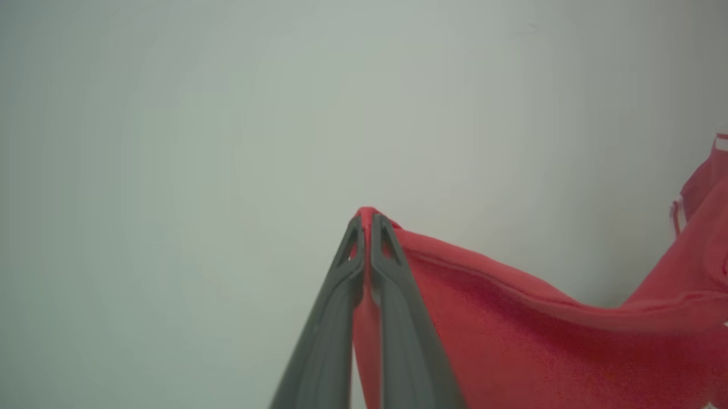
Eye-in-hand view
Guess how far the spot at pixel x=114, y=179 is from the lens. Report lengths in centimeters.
Approx. 32.9 cm.
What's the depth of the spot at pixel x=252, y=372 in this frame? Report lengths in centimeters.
Approx. 39.5 cm.
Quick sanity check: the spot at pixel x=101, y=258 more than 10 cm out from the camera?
Yes.
